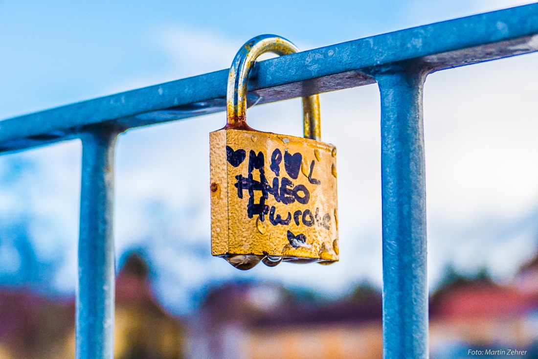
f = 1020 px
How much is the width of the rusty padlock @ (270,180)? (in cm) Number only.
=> 4.0
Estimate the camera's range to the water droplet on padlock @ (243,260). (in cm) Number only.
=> 31.7
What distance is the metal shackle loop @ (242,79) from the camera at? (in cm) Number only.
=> 32.8
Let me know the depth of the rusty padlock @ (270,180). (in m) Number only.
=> 0.321
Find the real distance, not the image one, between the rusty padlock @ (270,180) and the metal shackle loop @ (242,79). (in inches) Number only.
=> 1.4
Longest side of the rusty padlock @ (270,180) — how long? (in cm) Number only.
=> 7.1
